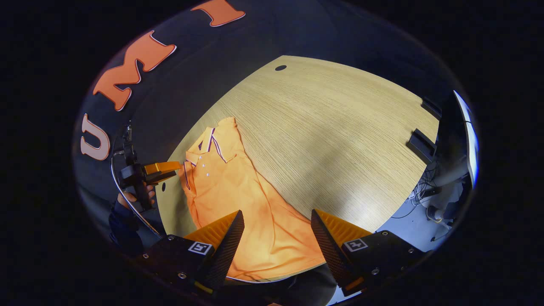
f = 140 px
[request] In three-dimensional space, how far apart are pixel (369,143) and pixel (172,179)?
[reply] Approximately 72.1 centimetres
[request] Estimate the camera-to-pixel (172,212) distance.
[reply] Approximately 40.6 centimetres
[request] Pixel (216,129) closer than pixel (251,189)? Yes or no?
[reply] No
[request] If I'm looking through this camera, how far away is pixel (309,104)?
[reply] Approximately 33.1 centimetres
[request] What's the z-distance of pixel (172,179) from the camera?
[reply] Approximately 48.7 centimetres
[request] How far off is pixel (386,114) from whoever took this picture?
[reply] Approximately 22.6 centimetres
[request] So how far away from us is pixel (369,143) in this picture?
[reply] Approximately 22.8 centimetres
